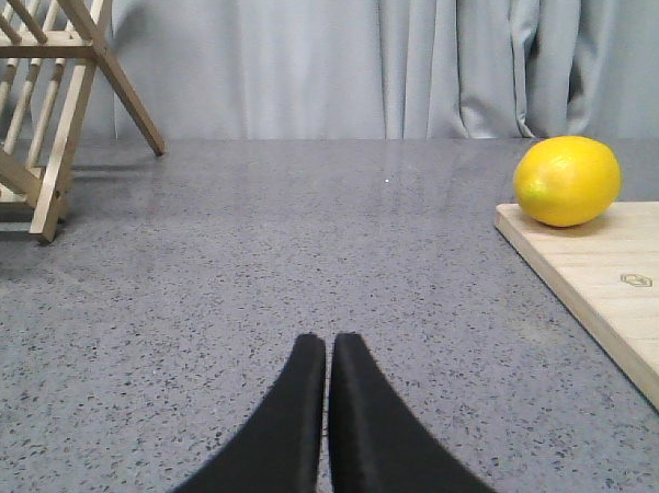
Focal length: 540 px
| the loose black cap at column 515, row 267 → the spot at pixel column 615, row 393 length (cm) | Not in this picture |
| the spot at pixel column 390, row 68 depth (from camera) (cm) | 72.4 |
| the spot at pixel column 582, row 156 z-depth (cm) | 36.8 |
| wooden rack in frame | Yes |
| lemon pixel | column 567, row 180 |
